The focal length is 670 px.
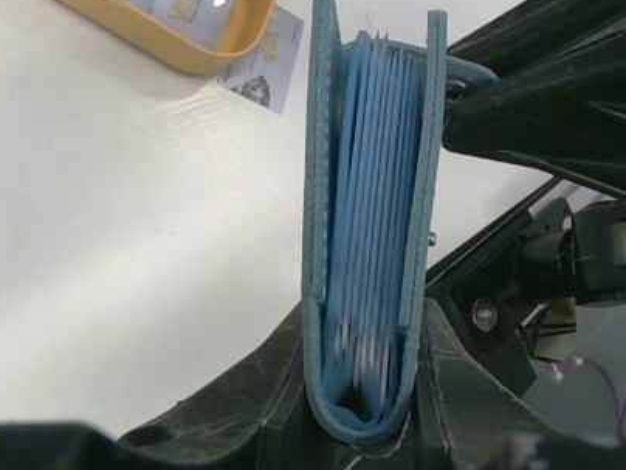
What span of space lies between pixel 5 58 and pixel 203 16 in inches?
5.12

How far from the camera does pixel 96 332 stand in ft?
1.37

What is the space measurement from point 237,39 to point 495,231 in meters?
0.29

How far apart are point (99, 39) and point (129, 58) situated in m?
0.02

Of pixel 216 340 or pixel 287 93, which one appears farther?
pixel 287 93

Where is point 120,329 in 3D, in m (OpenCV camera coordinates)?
(-0.115, 0.057, 0.425)

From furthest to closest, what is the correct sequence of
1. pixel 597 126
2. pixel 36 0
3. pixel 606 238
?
pixel 606 238 > pixel 36 0 > pixel 597 126

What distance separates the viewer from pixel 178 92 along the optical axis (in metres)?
0.47

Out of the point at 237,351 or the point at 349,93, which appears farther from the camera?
the point at 237,351

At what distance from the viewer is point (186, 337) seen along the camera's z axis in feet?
1.47

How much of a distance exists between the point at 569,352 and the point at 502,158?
52.2cm

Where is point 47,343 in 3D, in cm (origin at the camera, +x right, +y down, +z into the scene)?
(-14.9, 6.2, 40.3)

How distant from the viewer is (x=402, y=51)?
11.4 cm

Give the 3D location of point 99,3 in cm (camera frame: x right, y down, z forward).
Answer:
(-12.7, -13.9, 42.2)

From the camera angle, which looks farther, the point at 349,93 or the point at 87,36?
the point at 87,36

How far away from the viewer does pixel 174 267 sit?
45.0cm

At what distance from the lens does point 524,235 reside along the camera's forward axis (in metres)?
0.63

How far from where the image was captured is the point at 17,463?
1.37 inches

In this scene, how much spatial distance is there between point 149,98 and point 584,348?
0.49 m

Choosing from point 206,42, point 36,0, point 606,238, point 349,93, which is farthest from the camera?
point 606,238

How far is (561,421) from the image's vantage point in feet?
2.08

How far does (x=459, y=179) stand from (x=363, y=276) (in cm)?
52.3

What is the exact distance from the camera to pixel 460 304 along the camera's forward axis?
573 millimetres
